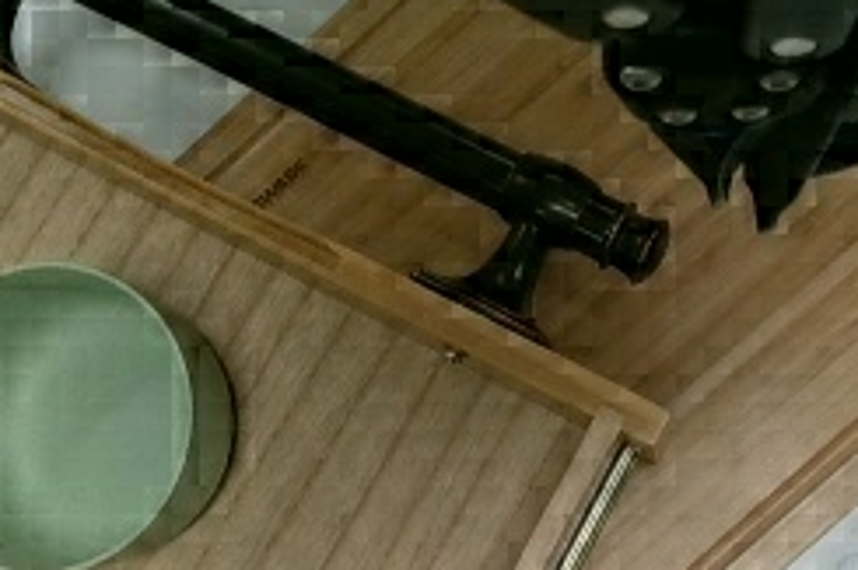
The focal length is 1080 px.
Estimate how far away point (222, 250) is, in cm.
43.7
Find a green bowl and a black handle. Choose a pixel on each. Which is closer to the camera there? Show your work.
Green bowl: pixel (57, 414), depth ≈ 43.2 cm
Black handle: pixel (358, 131), depth ≈ 38.5 cm
Depths: 38.5 < 43.2
Closer: black handle
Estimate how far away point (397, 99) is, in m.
0.385
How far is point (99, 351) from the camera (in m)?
0.432
